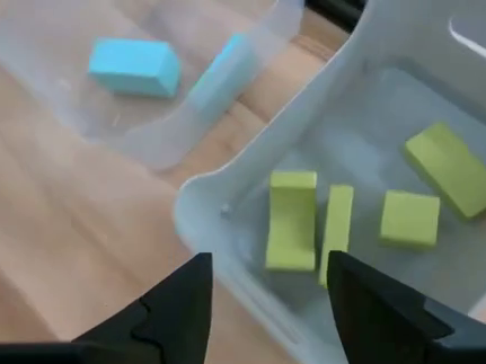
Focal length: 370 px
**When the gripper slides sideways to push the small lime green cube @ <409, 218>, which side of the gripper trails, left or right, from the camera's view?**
left

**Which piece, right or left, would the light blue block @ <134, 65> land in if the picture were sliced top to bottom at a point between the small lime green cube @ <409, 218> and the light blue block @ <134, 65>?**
left

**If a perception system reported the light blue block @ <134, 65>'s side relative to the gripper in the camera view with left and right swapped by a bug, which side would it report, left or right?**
right

